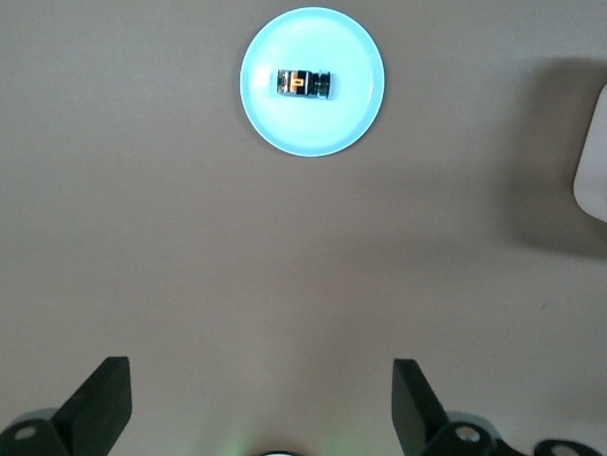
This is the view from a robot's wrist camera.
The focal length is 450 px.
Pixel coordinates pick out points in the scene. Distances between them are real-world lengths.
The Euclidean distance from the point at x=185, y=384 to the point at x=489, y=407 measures 47.1 cm.
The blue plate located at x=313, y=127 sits 59.4 cm from the camera.
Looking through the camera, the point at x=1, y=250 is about 64.8 cm away.
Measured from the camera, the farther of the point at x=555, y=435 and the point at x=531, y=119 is the point at x=555, y=435.
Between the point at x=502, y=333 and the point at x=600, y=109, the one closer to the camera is the point at x=600, y=109.
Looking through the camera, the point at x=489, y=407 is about 69.9 cm away.
